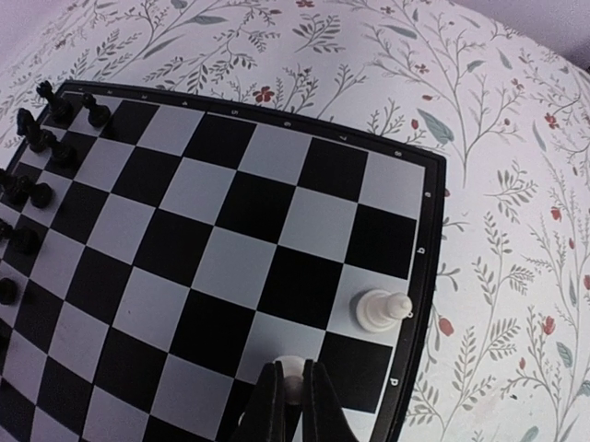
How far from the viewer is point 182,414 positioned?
113 mm

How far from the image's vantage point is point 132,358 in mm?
121

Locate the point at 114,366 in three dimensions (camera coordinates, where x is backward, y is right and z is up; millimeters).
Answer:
(-118, -82, -70)

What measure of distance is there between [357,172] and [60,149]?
0.176 m

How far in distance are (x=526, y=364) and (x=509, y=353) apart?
0.017 m

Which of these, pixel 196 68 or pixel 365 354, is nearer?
pixel 365 354

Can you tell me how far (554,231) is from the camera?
16.6cm

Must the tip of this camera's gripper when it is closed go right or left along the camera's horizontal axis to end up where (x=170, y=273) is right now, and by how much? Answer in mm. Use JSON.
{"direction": "left", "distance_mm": 57}

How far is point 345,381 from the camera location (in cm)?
12.0

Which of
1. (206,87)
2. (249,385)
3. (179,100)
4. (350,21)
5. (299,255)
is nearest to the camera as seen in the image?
(249,385)

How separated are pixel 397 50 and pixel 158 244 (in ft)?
0.742

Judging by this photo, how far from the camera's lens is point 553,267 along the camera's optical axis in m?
0.156

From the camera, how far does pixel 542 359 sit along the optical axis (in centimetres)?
13.5

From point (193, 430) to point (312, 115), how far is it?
0.608 ft

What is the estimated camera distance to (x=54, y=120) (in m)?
0.171

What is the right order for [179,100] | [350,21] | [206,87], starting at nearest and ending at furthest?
1. [179,100]
2. [206,87]
3. [350,21]

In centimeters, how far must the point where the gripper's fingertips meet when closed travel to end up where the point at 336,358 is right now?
3.7

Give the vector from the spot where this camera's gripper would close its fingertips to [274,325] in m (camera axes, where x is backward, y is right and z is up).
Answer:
(-0.036, -0.008, 0.005)

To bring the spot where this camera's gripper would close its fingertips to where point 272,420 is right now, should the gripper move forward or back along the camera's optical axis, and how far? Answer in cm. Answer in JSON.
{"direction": "back", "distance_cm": 2.9}

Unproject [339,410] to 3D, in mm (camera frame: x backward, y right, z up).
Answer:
(-66, 11, -47)

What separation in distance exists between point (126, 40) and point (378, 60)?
21.9cm

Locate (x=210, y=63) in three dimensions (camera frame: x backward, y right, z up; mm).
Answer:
(-211, -61, 115)

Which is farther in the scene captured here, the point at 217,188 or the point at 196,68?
the point at 196,68

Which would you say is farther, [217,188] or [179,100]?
[179,100]

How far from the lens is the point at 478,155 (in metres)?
0.185

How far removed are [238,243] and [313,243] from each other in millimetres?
35

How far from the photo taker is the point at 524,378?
132 millimetres
